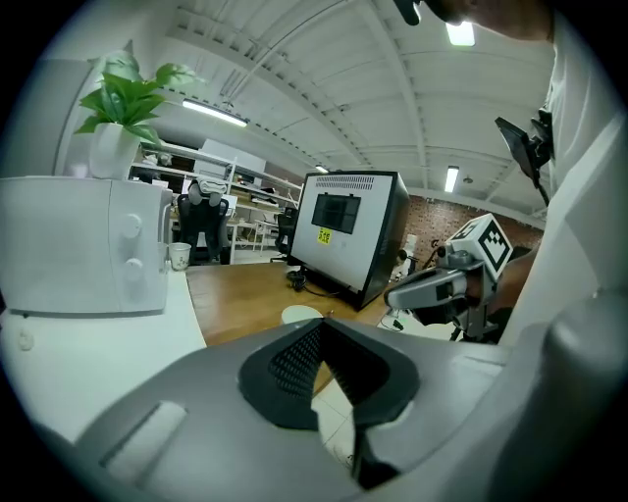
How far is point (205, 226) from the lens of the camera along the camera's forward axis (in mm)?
1330

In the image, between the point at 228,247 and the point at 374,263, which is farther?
the point at 228,247

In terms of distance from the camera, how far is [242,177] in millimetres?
3075

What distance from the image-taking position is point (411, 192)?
376.4cm

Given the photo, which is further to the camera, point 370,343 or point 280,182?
point 280,182

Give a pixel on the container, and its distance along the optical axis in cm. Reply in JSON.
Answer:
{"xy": [300, 315], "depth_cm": 27.5}

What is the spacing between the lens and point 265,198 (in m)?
3.490

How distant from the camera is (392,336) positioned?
70 millimetres

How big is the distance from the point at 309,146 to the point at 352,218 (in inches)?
154.79

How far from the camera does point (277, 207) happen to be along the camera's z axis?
3.570m

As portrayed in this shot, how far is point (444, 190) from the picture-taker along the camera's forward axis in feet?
10.792

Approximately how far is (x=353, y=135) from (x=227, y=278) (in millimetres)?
3457

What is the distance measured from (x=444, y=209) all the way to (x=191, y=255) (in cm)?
534.7

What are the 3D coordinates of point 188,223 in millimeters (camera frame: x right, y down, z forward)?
(-1287, -273, 1202)

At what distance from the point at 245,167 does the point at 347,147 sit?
2.296 m

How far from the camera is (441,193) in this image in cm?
329.6

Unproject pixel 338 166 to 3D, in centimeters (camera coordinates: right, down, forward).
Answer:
(64.6, -263.1, 424.4)

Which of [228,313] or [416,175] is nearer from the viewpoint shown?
[228,313]
